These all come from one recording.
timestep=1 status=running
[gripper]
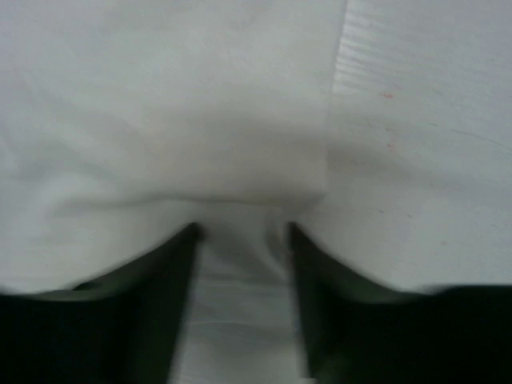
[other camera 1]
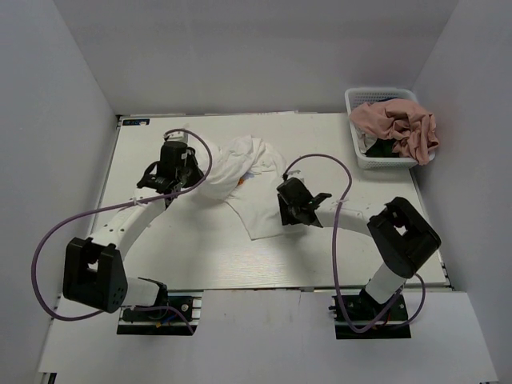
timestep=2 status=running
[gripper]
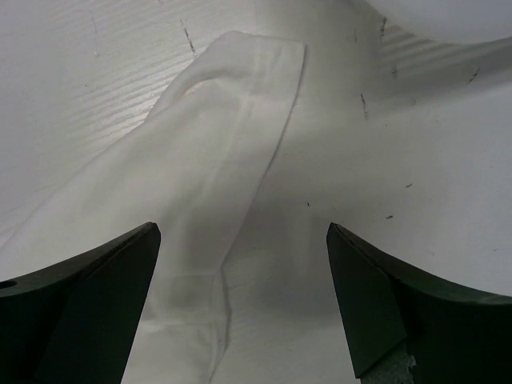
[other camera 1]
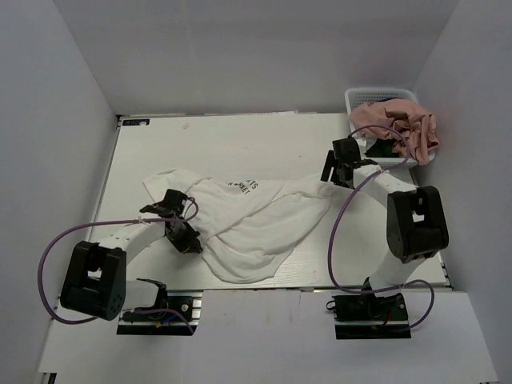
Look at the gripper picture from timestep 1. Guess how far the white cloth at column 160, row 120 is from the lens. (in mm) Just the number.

131

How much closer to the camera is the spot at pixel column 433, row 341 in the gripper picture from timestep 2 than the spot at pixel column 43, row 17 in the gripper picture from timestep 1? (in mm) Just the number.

57

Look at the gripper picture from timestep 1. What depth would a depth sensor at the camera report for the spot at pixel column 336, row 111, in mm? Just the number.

131

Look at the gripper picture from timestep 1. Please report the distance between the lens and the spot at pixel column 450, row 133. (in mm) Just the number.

134

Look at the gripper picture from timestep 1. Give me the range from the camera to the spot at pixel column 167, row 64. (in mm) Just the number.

125

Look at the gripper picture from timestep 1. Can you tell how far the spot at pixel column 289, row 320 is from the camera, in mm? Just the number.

160

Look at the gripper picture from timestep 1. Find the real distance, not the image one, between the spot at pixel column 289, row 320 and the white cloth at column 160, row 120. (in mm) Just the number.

115

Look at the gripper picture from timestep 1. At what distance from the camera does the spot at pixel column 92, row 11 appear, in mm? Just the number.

119

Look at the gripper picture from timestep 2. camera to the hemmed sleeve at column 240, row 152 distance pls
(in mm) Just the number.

179

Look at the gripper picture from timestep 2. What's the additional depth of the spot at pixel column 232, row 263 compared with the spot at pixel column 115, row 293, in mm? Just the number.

90

